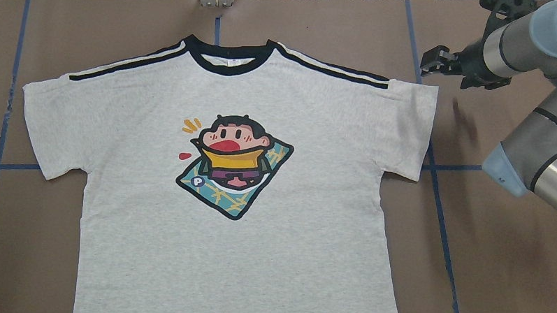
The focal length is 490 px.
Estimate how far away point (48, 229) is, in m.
0.855
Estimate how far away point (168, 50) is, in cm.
98.3
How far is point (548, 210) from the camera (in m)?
0.882
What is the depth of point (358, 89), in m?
0.953
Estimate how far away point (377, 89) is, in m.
0.955
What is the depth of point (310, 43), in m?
1.000
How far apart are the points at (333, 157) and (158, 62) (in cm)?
39.6
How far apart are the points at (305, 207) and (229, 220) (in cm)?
13.6
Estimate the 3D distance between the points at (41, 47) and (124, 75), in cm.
17.9
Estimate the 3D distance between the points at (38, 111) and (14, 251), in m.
0.278
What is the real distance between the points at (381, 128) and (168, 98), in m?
0.413
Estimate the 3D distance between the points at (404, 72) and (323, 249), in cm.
42.1
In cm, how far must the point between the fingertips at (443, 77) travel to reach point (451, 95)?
5.7
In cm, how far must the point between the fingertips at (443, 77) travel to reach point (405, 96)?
7.3
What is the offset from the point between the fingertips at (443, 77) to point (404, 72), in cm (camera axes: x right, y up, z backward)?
-5.3, 2.8, -5.9
